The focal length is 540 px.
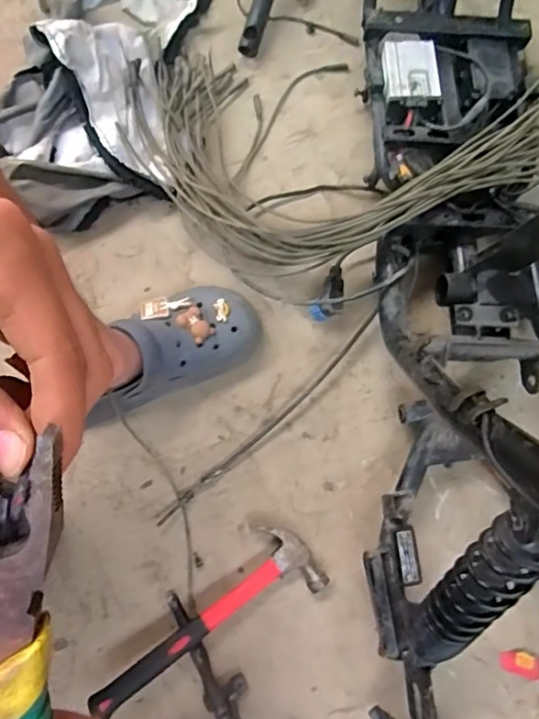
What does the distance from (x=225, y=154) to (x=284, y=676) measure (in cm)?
66.2

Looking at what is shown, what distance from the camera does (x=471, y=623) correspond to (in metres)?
0.438

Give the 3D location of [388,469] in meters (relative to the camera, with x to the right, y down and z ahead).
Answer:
(0.145, 0.134, 0.670)

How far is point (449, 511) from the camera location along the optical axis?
654 millimetres

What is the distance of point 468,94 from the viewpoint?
2.415 ft

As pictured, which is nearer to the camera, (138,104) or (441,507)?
(441,507)

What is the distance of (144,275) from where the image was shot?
71.2cm

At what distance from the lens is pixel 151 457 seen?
0.654m

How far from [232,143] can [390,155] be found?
219 mm

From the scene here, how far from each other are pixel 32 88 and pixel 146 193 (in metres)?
0.238

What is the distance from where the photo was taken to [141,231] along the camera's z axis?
0.722 metres

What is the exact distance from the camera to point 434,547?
64.6cm

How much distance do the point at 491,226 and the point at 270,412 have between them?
35.1 cm

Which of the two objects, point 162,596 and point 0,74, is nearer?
point 162,596

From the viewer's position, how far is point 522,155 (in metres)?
0.680

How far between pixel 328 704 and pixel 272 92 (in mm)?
792

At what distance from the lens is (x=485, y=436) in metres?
0.381

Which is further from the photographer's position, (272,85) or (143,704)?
(272,85)

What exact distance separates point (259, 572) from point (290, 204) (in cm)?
47.1

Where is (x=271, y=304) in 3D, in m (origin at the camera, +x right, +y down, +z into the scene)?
(0.003, -0.073, 0.715)

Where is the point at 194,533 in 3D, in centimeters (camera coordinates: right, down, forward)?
(-8.9, 20.5, 63.7)
